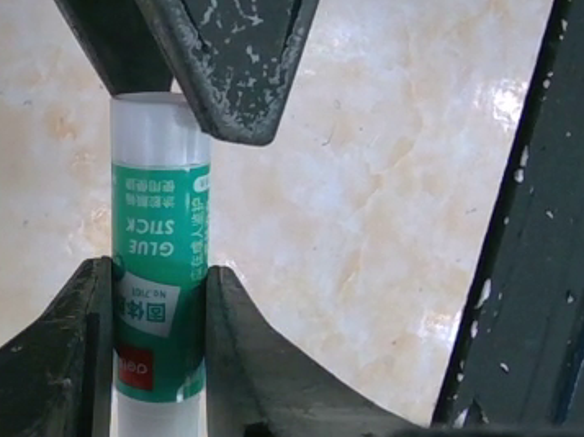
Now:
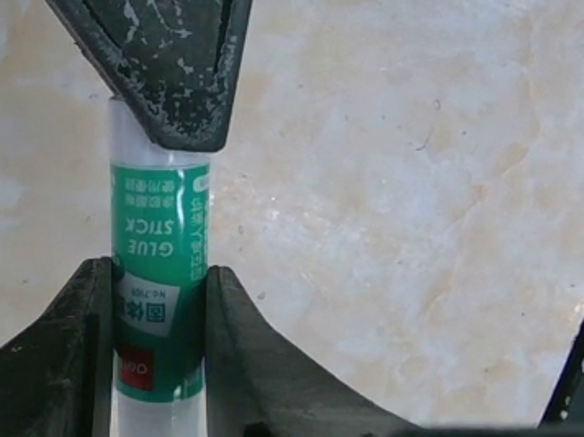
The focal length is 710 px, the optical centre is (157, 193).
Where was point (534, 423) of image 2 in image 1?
[436, 386]
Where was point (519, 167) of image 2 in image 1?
[407, 158]
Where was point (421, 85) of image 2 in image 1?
[322, 87]
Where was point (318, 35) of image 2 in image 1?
hidden
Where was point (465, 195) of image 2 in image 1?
[365, 184]
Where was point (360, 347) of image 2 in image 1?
[284, 329]
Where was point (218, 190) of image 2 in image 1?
hidden
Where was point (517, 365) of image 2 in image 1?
[419, 335]
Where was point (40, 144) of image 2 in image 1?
out of view
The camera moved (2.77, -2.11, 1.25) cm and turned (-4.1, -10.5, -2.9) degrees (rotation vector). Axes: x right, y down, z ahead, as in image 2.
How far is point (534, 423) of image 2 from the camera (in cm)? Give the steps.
Same point in image 1: (436, 386)
Lens distortion: small
With the camera's turn undone = (436, 386) rotated by (4.1, 10.5, 2.9) degrees = (583, 366)
Disparity in y = 366 - 423 = -57 px
Pixels from centre = 366 - 193 = 173 px
Depth = (focal length * move down - pixels from centre * move ahead) / disparity = (710 * (-2.11) - 173 * 1.25) / (-57) = (-1498.1 - 216.25) / (-57) = -1714.35 / (-57) = 30.1 cm
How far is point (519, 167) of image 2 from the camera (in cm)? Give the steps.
Same point in image 1: (407, 158)
Lens distortion: small
With the camera's turn undone = (407, 158) rotated by (4.1, 10.5, 2.9) degrees = (570, 119)
Disparity in x = 570 - 519 = 51 px
Pixels from centre = 570 - 157 = 413 px
Depth = (focal length * move right - pixels from centre * move ahead) / disparity = (710 * 2.77 - 413 * 1.25) / 51 = (1966.7 - 516.25) / 51 = 1450.45 / 51 = 28.4 cm
